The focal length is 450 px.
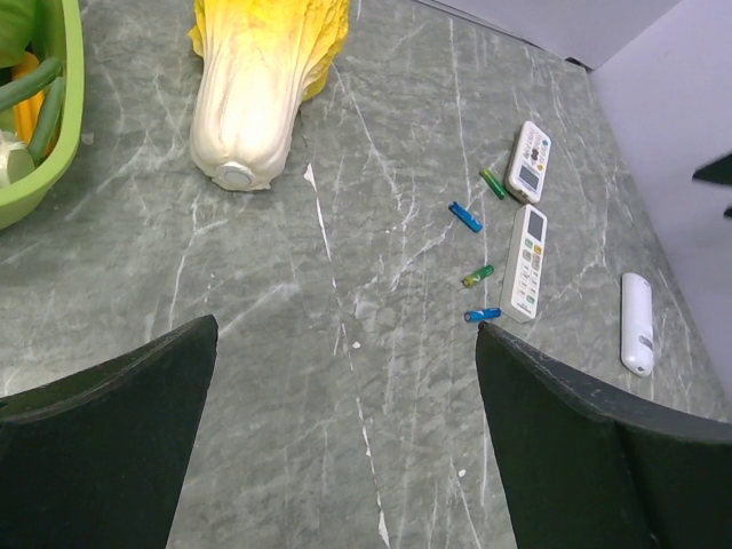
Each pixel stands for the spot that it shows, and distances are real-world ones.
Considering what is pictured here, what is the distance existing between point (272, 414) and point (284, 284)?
0.335 feet

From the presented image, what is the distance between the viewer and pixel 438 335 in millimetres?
422

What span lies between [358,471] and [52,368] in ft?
0.714

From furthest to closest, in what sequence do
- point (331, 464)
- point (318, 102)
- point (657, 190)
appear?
1. point (657, 190)
2. point (318, 102)
3. point (331, 464)

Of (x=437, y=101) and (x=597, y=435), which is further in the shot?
(x=437, y=101)

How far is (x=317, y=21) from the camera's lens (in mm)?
367

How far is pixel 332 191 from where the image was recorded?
421 mm

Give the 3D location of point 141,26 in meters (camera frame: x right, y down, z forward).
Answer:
(-0.194, -0.217, 0.384)

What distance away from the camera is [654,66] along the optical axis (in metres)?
0.751

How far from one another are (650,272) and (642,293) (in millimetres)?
94

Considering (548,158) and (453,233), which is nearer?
(453,233)

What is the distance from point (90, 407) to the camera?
7.8 centimetres

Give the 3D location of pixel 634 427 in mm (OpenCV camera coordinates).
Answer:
(42, 23, 69)

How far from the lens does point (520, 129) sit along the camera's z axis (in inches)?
23.40

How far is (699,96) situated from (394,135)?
0.551 metres

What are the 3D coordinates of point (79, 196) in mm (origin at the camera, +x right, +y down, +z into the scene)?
(-200, -57, 311)

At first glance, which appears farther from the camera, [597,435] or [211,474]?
[211,474]

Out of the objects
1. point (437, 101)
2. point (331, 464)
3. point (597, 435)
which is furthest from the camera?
point (437, 101)

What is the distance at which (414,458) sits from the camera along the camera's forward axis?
365 mm

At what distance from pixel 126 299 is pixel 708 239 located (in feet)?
2.631

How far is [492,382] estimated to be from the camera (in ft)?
0.431

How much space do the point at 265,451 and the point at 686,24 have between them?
882 mm

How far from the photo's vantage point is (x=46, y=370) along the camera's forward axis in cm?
26.6
